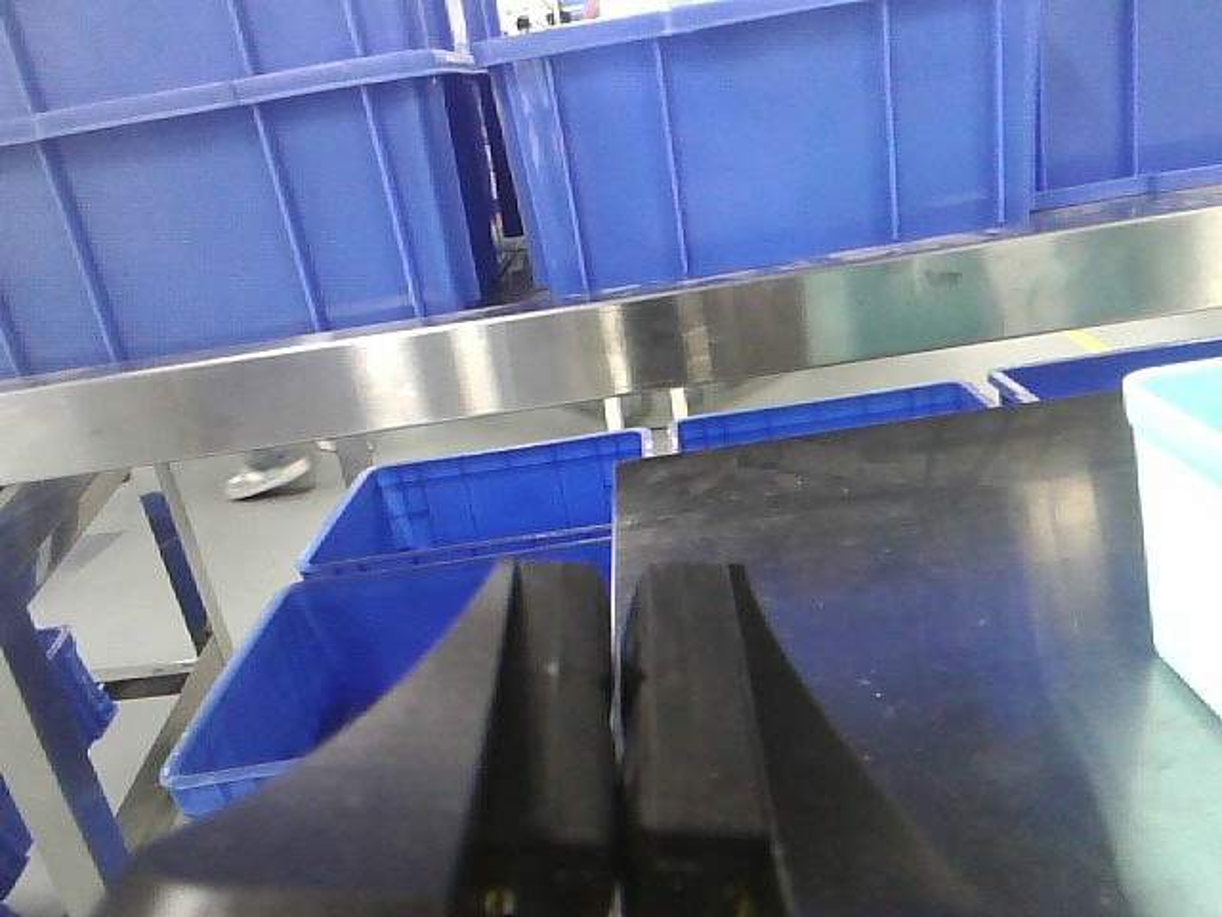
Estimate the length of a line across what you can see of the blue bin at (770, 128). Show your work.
Physical size ≈ 32.0 cm
Edges: (515, 170), (1035, 85)
Size in the image = √((1035 − 515)² + (170 − 85)²) = 527 px
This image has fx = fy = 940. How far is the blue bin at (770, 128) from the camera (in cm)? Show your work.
Depth = focal length × physical size ÷ size in the image = 940 × 32.0 ÷ 527 = 57.1 cm
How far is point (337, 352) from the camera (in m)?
0.577
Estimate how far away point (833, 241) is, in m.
0.603
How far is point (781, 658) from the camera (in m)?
0.098
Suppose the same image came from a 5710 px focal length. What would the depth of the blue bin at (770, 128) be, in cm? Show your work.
Depth = focal length × physical size ÷ size in the image = 5710 × 32.0 ÷ 527 = 346.7 cm
